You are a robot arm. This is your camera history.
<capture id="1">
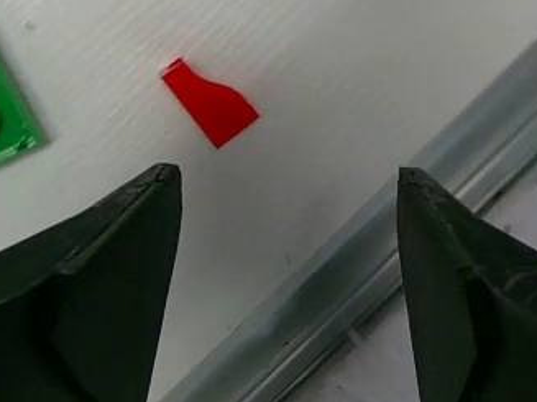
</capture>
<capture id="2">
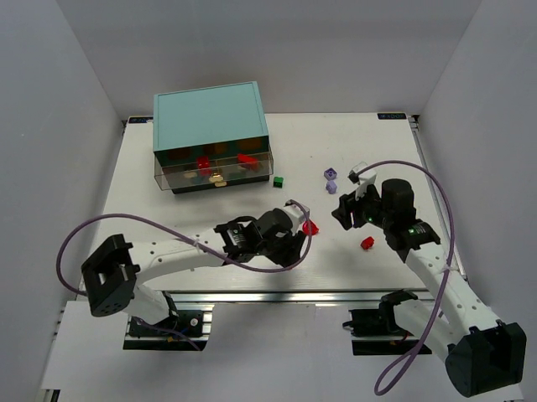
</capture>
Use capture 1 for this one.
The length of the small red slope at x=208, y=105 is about 0.03 m.
